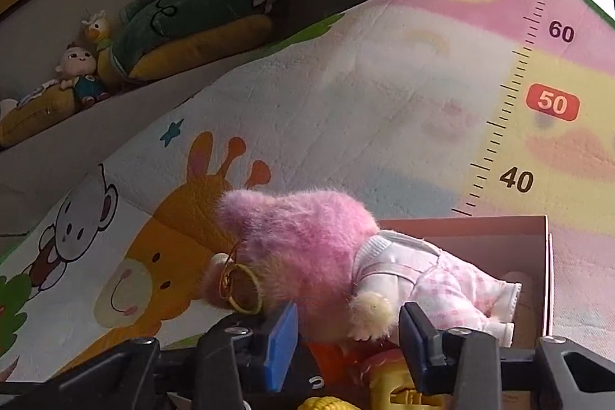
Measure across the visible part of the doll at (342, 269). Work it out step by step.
Actual size ~ 15.8 cm
Edges: (234, 248), (515, 304)
Apparent size = sqrt((515 - 234)**2 + (304 - 248)**2) = 287 px
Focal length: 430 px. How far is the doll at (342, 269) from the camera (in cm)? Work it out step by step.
Distance = focal length * actual size / apparent size = 430 * 15.8 / 287 = 23.7 cm
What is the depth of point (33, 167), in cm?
120.7
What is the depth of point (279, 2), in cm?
108.3
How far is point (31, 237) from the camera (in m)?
0.682
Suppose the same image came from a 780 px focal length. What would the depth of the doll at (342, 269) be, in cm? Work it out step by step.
Distance = focal length * actual size / apparent size = 780 * 15.8 / 287 = 42.9 cm
